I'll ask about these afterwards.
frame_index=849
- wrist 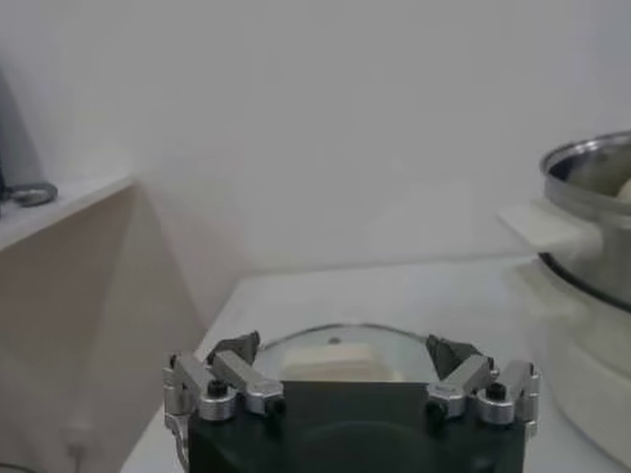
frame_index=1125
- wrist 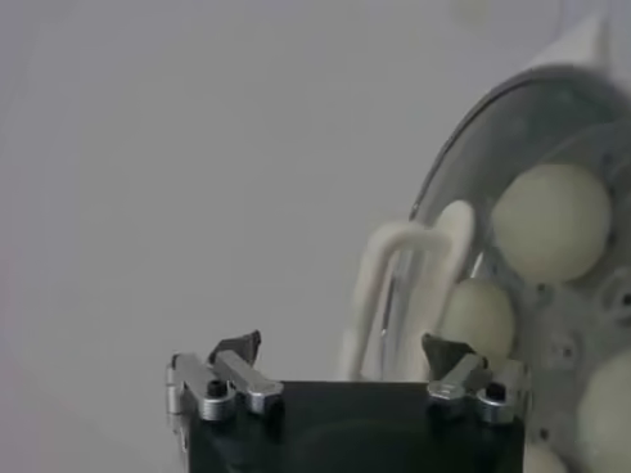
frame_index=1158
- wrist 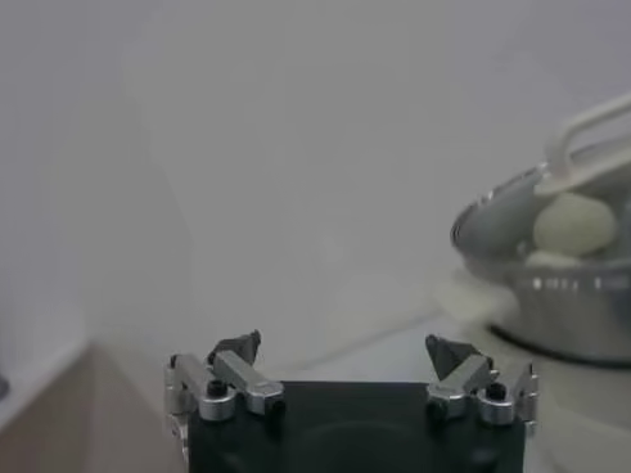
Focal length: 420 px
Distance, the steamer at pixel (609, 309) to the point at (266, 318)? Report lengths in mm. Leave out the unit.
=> 543
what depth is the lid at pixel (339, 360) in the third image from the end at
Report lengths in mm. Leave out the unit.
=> 399
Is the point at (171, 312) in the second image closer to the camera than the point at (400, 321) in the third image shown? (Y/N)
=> Y.
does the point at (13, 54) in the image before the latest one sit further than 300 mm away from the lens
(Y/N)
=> Y.
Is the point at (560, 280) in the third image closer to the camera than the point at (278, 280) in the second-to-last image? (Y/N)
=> Y.
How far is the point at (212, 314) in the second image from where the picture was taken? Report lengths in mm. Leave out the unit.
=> 565
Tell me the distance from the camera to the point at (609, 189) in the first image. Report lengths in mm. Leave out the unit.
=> 405
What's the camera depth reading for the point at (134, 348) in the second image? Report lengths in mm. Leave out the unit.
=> 564
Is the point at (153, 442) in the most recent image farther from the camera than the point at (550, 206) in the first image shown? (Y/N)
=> Y.
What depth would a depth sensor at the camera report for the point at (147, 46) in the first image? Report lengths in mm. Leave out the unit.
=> 656
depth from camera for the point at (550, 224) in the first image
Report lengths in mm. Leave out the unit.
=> 294
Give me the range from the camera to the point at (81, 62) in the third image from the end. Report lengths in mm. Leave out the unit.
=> 682
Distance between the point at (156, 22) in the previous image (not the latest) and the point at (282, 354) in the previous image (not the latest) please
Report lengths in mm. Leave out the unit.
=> 447
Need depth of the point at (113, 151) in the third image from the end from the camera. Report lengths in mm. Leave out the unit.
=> 726
